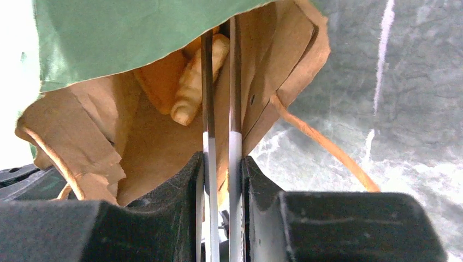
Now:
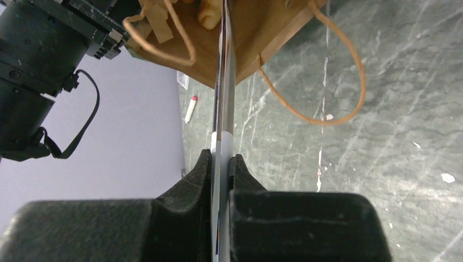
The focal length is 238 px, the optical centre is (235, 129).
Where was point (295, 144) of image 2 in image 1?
hidden
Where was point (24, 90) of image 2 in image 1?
out of view
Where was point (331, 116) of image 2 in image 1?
hidden
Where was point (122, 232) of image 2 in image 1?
on the gripper
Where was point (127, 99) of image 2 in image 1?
hidden
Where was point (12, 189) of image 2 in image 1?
hidden
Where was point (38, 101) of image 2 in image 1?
moved
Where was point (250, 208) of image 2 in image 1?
on the gripper
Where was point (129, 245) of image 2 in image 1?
on the gripper
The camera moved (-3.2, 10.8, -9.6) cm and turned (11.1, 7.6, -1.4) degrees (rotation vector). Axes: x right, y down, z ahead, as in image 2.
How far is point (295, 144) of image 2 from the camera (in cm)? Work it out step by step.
Same point in image 1: hidden, so can't triangulate
Depth by eye ≈ 31.0 cm
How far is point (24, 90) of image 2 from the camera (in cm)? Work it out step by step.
Same point in image 1: out of view, so can't triangulate
Depth by eye ≈ 17.3 cm
